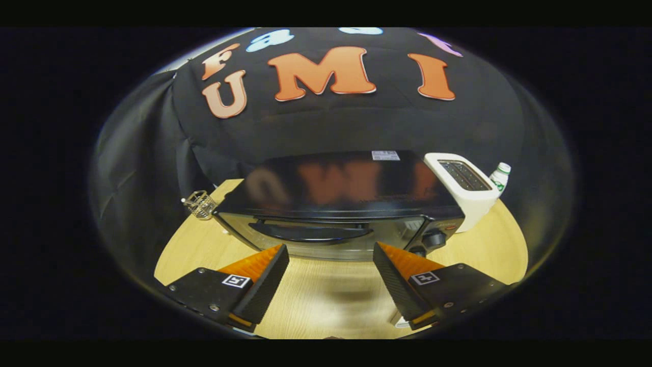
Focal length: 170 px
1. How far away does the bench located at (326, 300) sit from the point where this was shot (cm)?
approximately 25.6 centimetres
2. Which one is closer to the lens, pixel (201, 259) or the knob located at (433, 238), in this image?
the knob located at (433, 238)
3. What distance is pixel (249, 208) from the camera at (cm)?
approximately 24.2 centimetres
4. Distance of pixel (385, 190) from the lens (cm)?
approximately 22.9 centimetres
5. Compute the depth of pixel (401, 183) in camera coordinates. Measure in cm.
approximately 23.9 centimetres
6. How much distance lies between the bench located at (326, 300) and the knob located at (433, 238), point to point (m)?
approximately 0.236 metres
